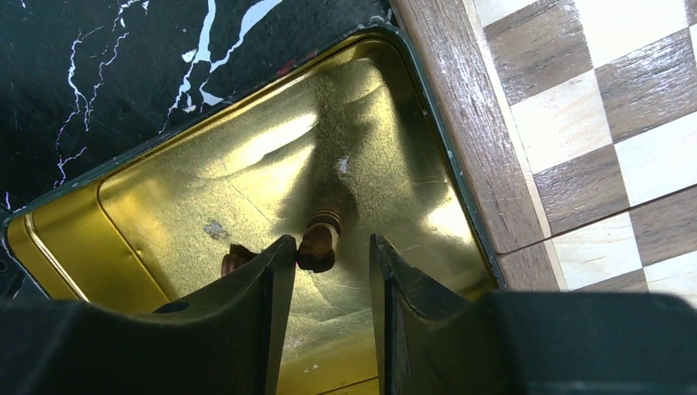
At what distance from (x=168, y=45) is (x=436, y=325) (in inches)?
6.67

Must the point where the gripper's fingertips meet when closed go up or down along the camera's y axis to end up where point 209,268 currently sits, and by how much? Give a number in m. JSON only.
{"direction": "down", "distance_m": 0.019}

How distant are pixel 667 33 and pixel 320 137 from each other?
0.132 metres

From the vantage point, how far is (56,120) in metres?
0.175

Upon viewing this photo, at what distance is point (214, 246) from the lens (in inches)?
7.41

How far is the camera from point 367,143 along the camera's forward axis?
0.163 m

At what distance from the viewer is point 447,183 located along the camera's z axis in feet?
0.545

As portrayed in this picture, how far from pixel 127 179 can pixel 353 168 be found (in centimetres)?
11.4

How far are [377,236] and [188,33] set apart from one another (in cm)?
12.1

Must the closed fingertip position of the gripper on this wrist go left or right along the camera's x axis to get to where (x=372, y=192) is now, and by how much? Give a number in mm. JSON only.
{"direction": "right", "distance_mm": 19}

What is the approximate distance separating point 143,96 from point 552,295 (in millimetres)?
187

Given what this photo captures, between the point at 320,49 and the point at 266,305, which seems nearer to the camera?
the point at 266,305

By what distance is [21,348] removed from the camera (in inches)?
1.24

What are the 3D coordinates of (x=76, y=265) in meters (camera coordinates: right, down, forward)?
(-0.123, 0.029, 0.158)

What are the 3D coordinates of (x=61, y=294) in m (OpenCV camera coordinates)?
(-0.122, 0.039, 0.149)

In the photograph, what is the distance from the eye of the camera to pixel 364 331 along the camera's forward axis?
0.199 meters

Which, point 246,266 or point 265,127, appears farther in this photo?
point 265,127

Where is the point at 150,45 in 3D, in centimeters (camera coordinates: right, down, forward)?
(-9.0, -7.0, 15.9)

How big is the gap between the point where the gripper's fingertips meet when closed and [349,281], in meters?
0.047

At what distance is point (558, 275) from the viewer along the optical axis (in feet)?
0.505

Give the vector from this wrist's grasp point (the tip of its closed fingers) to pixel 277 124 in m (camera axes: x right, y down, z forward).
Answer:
(-0.025, -0.052, 0.013)

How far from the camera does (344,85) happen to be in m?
0.154

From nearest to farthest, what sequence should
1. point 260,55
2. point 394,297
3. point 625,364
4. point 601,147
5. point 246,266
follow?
point 625,364 → point 394,297 → point 246,266 → point 601,147 → point 260,55

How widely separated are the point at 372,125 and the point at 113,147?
13.0cm

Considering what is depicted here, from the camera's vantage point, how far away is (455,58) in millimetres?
128

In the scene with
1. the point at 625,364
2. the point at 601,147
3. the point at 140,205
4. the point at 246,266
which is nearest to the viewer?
the point at 625,364

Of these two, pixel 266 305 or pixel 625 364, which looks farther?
pixel 266 305
